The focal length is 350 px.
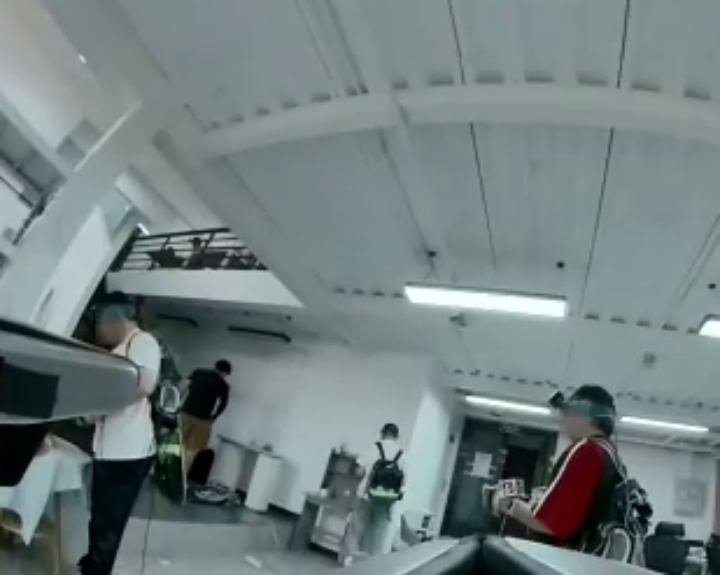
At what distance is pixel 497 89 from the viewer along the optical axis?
151.9 cm

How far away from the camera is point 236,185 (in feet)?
9.715

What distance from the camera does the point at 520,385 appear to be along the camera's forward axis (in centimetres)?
433.5

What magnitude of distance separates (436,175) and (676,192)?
1.428m

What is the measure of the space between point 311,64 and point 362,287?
2.229 meters

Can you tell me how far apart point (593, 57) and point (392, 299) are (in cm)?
278.8

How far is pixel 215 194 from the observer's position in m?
2.895

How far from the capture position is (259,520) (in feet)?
10.877

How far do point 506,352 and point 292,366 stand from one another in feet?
9.577

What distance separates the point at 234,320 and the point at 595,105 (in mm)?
5320

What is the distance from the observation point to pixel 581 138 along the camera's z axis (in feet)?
5.101

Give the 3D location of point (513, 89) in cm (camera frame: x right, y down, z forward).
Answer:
(62.9, -94.8, 147.7)

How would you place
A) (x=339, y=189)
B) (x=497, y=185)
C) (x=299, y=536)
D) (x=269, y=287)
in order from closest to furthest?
(x=497, y=185), (x=339, y=189), (x=299, y=536), (x=269, y=287)

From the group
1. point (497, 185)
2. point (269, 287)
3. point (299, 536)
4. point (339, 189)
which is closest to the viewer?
point (497, 185)

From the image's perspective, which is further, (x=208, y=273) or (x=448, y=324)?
(x=208, y=273)

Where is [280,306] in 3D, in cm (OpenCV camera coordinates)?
(-93.5, 20.4, 436.3)

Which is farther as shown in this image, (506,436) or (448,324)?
(506,436)

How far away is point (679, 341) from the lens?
2.216 metres

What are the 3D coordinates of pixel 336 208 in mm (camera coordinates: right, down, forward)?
(-190, -612, 2883)

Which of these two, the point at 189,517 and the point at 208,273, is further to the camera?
the point at 208,273

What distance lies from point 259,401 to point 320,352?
3.526 feet

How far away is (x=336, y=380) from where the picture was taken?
467.5cm

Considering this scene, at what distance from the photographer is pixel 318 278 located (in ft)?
12.725
